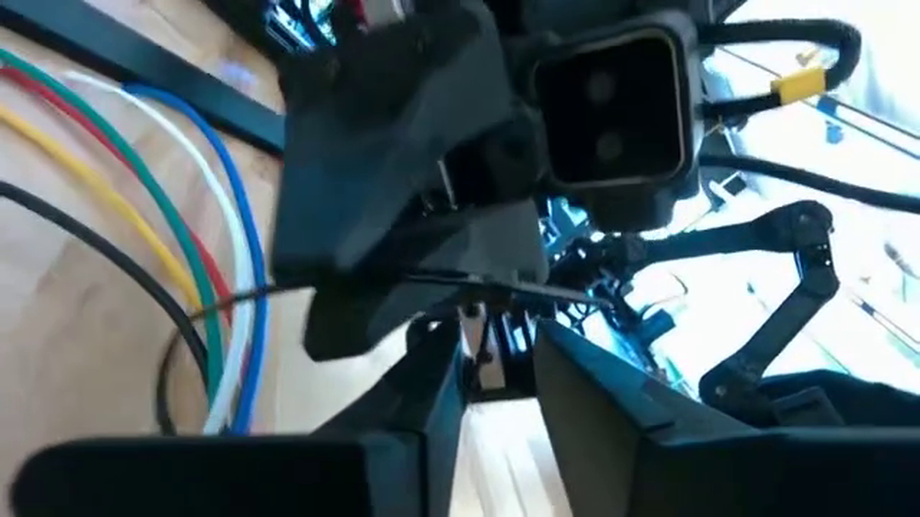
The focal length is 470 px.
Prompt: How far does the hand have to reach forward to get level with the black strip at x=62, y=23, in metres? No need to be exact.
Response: 0.16 m

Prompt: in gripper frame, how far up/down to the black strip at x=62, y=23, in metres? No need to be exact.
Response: up: 0.09 m

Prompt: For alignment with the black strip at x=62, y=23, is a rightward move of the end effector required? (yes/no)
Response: no

